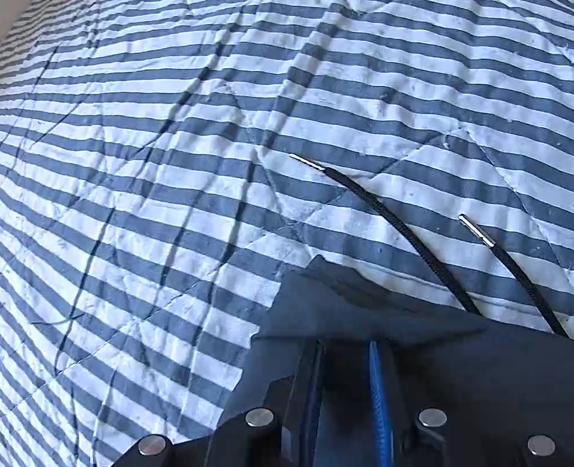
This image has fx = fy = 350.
| nearer of point (x=524, y=152) and point (x=137, y=136) | Point (x=524, y=152) |
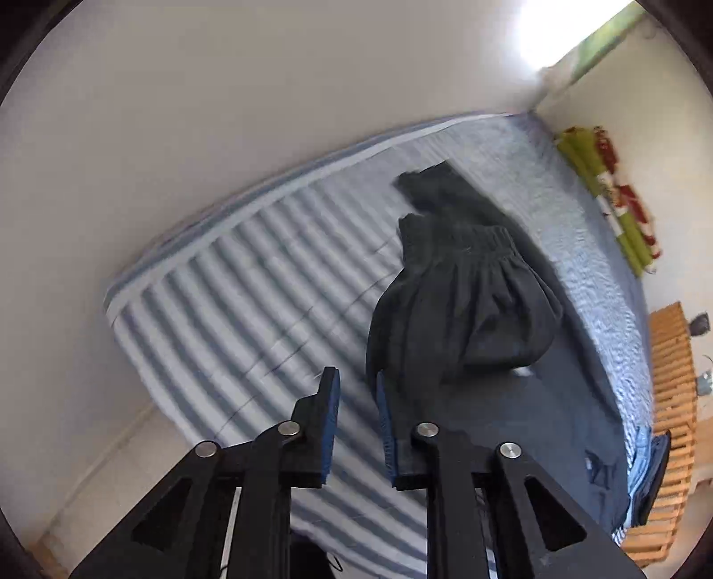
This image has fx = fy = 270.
| nearer of point (x=432, y=225) and point (x=477, y=371) | Point (x=477, y=371) |
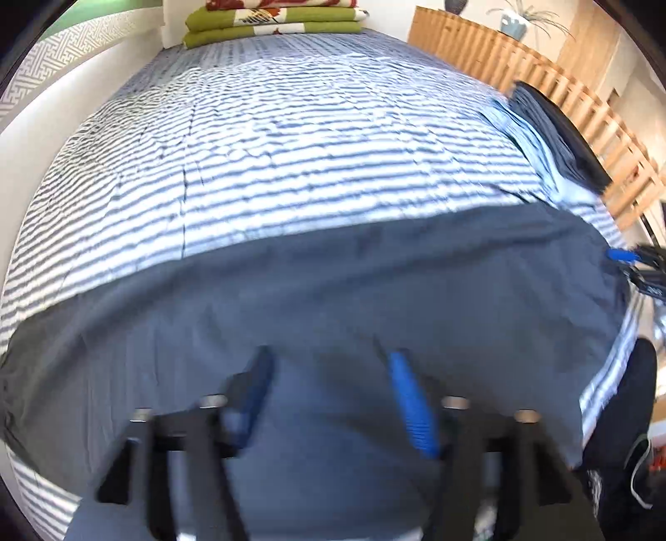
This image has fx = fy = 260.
| nearer of point (x=420, y=461) and point (x=479, y=264) | Point (x=420, y=461) |
